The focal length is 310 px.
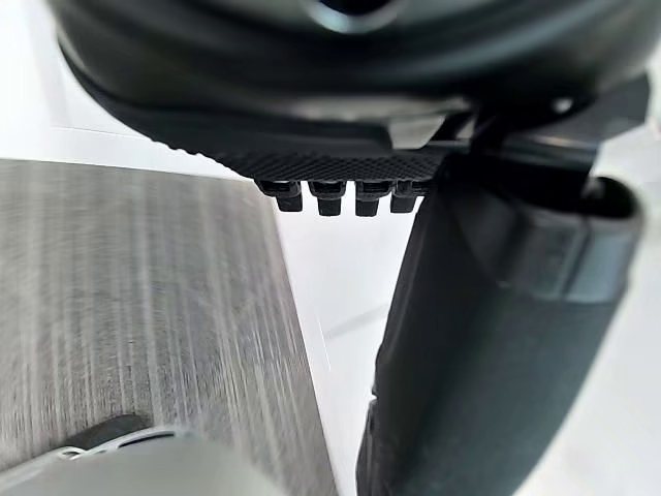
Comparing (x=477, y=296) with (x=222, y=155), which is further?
(x=222, y=155)

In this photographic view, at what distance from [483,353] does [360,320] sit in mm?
448

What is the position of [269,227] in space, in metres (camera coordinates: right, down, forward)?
(-0.177, -0.082, 0.728)

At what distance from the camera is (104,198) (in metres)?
0.577

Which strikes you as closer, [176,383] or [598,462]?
[598,462]

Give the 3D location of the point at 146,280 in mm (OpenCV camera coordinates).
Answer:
(-362, 34, 564)

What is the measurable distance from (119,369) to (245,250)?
1.008 feet

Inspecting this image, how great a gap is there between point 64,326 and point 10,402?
12.1 cm

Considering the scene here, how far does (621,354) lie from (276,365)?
54.7 centimetres

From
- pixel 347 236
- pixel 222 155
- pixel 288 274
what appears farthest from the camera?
pixel 288 274

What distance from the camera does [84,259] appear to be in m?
0.529

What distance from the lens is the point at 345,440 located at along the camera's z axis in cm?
55.3

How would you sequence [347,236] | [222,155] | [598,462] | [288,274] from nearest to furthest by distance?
[222,155]
[598,462]
[347,236]
[288,274]

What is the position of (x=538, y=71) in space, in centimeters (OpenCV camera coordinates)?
(2.8, -2.7, 4.3)

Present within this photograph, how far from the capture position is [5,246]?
18.95 inches

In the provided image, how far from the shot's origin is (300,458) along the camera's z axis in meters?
0.585

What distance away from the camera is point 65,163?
0.564 meters

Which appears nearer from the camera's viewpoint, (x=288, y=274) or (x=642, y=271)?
(x=642, y=271)

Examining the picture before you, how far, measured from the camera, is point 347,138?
0.052 metres

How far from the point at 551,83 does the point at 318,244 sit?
54.2 cm

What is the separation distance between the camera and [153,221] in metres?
0.606

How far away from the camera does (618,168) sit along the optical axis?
0.206 m

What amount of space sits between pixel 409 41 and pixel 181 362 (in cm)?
62.3
